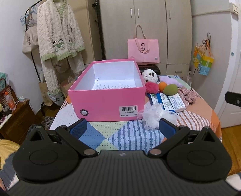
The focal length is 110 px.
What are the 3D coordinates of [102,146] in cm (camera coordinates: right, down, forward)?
(-4.7, 13.1, 25.1)

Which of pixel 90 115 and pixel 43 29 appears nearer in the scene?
pixel 90 115

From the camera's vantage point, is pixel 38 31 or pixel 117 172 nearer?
pixel 117 172

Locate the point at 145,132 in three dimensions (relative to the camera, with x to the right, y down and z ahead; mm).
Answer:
(60, 101, 274)

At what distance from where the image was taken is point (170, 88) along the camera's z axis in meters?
0.366

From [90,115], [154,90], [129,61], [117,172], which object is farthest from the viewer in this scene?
[129,61]

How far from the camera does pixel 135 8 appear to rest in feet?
2.915

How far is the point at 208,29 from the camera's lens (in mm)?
697

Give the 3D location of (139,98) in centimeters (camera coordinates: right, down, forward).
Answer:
(4.2, 1.3, 27.5)

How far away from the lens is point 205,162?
0.040 metres

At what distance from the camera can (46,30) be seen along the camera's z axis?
64.3cm

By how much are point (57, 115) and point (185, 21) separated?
4.648 feet

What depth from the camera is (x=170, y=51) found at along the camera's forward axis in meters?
1.121

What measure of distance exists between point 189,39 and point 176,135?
1.374 metres

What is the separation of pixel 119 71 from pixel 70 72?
3.358ft

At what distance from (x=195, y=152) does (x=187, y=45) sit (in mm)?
1382

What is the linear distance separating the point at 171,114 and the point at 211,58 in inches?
33.78

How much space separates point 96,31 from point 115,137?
1331 mm

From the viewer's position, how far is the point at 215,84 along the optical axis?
2.393 ft

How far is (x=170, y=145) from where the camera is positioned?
0.066m

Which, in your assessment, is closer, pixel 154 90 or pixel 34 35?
pixel 154 90

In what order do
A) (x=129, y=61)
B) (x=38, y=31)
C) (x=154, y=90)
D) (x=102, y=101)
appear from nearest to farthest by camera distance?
1. (x=102, y=101)
2. (x=154, y=90)
3. (x=129, y=61)
4. (x=38, y=31)

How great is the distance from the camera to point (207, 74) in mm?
846
